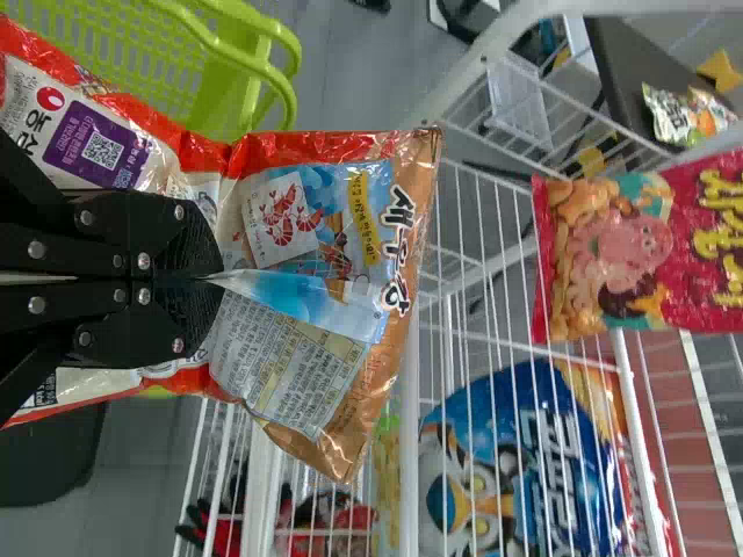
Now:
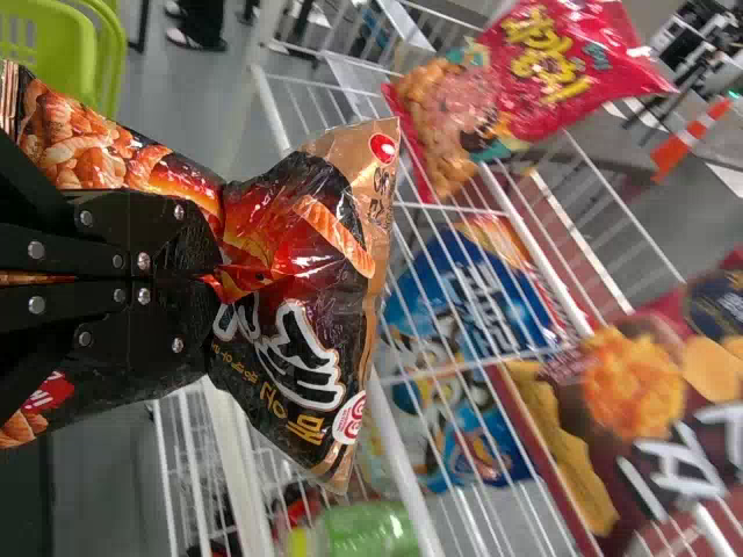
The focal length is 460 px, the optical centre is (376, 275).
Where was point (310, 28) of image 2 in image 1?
[479, 8]
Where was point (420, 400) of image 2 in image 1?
[452, 520]
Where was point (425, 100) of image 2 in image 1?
[576, 226]
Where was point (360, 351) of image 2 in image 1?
moved
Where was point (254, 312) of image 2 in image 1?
moved
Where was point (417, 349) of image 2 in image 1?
[467, 468]
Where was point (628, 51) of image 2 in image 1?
out of view
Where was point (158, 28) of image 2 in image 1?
out of view
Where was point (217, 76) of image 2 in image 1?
[370, 37]
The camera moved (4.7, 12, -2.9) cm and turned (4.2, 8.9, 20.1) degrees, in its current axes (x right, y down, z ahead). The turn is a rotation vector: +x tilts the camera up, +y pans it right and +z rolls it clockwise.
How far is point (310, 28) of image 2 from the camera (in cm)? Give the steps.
In image 1: (479, 8)
Lens distortion: small
Without the rotation = (479, 8) rotated by (-4.2, -8.9, -20.1) degrees = (318, 47)
Shift in y = 47 - 28 = 19 px
Pixels from centre = 47 - 275 = -228 px
Depth = (focal length × move down - pixels from centre × move ahead) / shift = (460 × 12 - (-228) × (-2.9)) / 19 = (5520 - 661.2) / 19 = 4858.8 / 19 = 255.7 cm
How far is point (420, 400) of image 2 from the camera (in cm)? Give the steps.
In image 1: (452, 520)
Lens distortion: small
Without the rotation = (452, 520) rotated by (-4.2, -8.9, -20.1) degrees = (469, 527)
Shift in y = 527 - 400 = 127 px
Pixels from centre = 527 - 275 = 252 px
Depth = (focal length × move down - pixels from centre × move ahead) / shift = (460 × 12 - 252 × (-2.9)) / 127 = (5520 - (-730.8)) / 127 = 6250.8 / 127 = 49.2 cm
